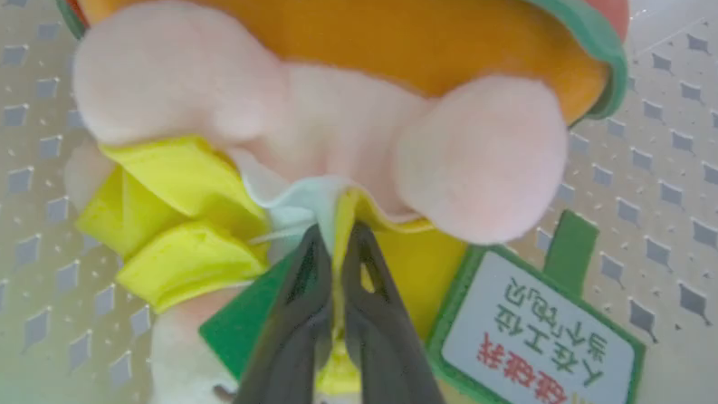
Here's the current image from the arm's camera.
The estimated depth of pixel (x=665, y=130) from the camera is 15 cm.
The estimated depth of pixel (x=646, y=177) from the camera is 14 cm.
The estimated depth of pixel (x=589, y=207) from the camera is 15 cm.
The estimated depth of pixel (x=14, y=4) from the camera is 12 cm.
The estimated depth of pixel (x=676, y=8) from the camera is 17 cm.
The estimated depth of pixel (x=694, y=79) from the camera is 15 cm.
The photo places pixel (x=590, y=158) at a depth of 16 cm.
distance from pixel (x=589, y=207) to pixel (x=590, y=158) is roughly 2 cm
